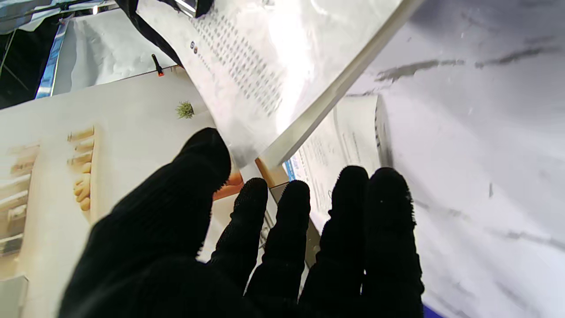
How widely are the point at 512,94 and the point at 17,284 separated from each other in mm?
945

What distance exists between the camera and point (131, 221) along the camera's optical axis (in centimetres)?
6.2

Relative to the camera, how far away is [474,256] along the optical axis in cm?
16.1

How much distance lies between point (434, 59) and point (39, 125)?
1.27 meters

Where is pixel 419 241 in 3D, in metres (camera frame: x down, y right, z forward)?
(0.065, 0.127, 0.208)

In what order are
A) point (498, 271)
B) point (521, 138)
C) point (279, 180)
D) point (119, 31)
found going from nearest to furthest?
point (521, 138), point (498, 271), point (279, 180), point (119, 31)

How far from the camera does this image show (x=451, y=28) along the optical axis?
125 mm

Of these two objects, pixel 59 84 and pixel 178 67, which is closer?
pixel 178 67

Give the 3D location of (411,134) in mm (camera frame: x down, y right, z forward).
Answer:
(-24, 101, 175)

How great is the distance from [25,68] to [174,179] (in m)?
5.28

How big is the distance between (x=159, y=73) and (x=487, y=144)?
119.7 cm

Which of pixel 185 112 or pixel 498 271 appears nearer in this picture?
pixel 498 271

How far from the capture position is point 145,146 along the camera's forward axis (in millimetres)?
847

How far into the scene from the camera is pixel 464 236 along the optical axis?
0.16 metres

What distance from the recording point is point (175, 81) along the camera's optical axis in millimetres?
1042

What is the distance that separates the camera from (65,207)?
2.334 ft

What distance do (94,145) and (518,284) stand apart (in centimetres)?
106.9

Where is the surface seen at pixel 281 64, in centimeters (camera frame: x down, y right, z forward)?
(-4.4, 0.4, 10.4)

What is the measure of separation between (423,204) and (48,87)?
2.42m

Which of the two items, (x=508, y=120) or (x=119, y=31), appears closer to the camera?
(x=508, y=120)

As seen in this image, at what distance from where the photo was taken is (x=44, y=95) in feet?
5.56

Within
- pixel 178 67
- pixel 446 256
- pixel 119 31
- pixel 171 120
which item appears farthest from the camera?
pixel 119 31

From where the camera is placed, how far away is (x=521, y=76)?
10.5 cm
